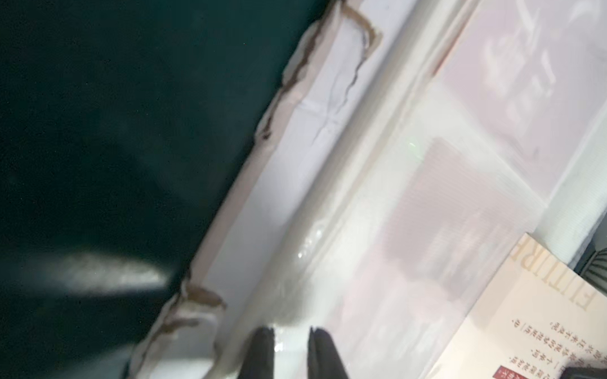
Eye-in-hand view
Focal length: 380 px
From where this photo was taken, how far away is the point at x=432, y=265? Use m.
The point at x=432, y=265 sits about 0.147 meters away.

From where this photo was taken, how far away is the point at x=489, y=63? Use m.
The point at x=489, y=63 sits about 0.103 meters away.

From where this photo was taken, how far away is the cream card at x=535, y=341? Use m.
The cream card at x=535, y=341 sits about 0.237 meters away.

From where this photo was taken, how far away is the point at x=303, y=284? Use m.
The point at x=303, y=284 sits about 0.100 meters away.

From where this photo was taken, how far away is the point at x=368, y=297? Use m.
The point at x=368, y=297 sits about 0.126 meters away.

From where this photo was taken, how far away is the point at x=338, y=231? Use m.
The point at x=338, y=231 sits about 0.098 meters away.

